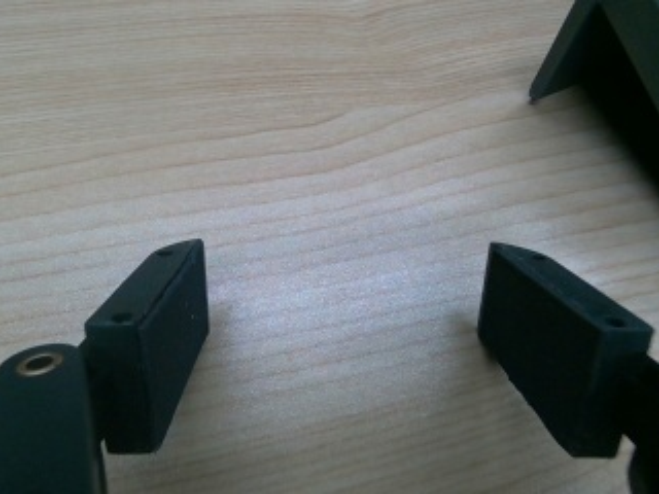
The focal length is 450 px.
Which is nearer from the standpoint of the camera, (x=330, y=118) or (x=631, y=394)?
(x=631, y=394)

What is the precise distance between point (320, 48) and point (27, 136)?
0.10 metres

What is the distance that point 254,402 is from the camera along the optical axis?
9.9 centimetres

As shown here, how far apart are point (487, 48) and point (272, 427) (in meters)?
0.14

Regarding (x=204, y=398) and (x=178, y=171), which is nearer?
(x=204, y=398)

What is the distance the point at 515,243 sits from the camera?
0.12 m

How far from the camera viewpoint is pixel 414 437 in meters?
0.10

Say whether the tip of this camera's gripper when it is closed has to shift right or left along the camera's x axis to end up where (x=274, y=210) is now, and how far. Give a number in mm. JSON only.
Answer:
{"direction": "left", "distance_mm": 18}

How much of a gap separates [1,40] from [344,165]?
0.433 feet

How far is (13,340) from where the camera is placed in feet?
0.33

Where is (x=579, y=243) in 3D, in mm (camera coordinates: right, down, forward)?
(68, -1, 125)

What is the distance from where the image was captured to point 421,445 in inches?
3.84

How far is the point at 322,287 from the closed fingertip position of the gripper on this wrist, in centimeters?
0.5

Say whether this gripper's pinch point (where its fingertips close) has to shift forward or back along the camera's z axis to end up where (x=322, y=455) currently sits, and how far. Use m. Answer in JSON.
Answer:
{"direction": "back", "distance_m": 0.019}

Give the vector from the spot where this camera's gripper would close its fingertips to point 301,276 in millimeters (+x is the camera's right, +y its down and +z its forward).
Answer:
(-10, 0, 1)

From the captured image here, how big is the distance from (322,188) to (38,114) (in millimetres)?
94

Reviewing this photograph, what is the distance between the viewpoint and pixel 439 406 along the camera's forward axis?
102 mm

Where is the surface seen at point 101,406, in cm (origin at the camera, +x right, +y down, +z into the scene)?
(-3.3, 2.3, 6.3)

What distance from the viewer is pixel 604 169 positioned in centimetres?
13.8

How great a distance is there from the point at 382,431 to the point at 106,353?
0.204 ft

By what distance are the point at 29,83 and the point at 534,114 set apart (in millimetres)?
166

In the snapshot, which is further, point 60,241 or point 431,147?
point 431,147

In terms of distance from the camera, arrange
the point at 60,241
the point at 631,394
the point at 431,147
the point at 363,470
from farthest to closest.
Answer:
1. the point at 431,147
2. the point at 60,241
3. the point at 363,470
4. the point at 631,394

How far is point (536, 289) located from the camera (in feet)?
0.26

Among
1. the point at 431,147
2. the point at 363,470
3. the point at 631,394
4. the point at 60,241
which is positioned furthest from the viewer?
the point at 431,147

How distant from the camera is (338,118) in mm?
142

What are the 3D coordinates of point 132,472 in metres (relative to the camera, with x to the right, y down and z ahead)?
(-0.041, 0.047, 0.091)
